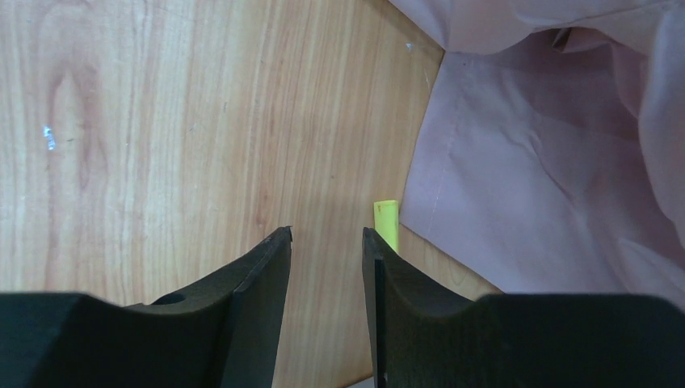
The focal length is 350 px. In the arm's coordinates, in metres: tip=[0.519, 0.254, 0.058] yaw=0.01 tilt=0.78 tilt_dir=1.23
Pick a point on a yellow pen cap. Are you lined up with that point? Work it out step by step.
Yellow pen cap: pixel (387, 221)
Spot straight below the gripper: (310, 224)
Offset right in the image ~ 0.038 m
Offset up in the image ~ 0.001 m
Image right, in the arm's axes = (cos(yaw), sin(yaw)) = (cos(0.01), sin(0.01)) = (1.000, 0.010)
Image up, in the arm's axes = (-sin(yaw), cos(yaw)) = (-0.010, 1.000)
Move = offset right * image right + offset up * image up = 0.038 * (1.000, 0.010) + 0.001 * (-0.010, 1.000) = (0.038, 0.001) m
New position = tip + move = (0.519, 0.254) + (0.038, 0.001) = (0.557, 0.255) m
Distance to move = sqrt(0.038**2 + 0.001**2) = 0.038 m
Lined up (within 0.02 m)? 0.038 >= 0.02, so no
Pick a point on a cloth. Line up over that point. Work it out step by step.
Cloth: pixel (549, 162)
Spot straight below the gripper: (310, 224)
Offset right in the image ~ 0.136 m
Offset up in the image ~ 0.030 m
Image right, in the arm's axes = (cos(yaw), sin(yaw)) = (cos(0.01), sin(0.01)) = (1.000, 0.010)
Image up, in the arm's axes = (-sin(yaw), cos(yaw)) = (-0.010, 1.000)
Move = offset right * image right + offset up * image up = 0.136 * (1.000, 0.010) + 0.030 * (-0.010, 1.000) = (0.136, 0.031) m
New position = tip + move = (0.519, 0.254) + (0.136, 0.031) = (0.655, 0.285) m
Distance to move = sqrt(0.136**2 + 0.031**2) = 0.139 m
Already lined up (within 0.02 m)? 0.139 >= 0.02, so no
